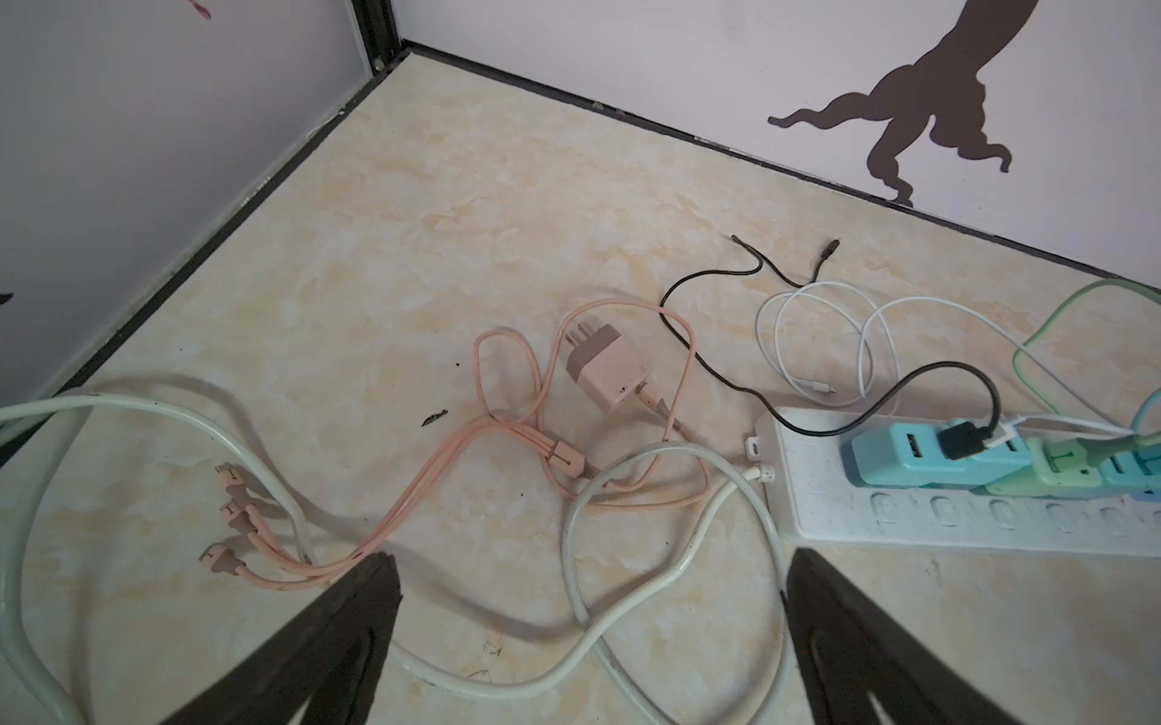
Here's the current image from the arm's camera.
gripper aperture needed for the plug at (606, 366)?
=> 4.6 cm
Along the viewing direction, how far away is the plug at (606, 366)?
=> 27.8 cm
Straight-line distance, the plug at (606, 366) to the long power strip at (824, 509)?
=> 15.6 cm
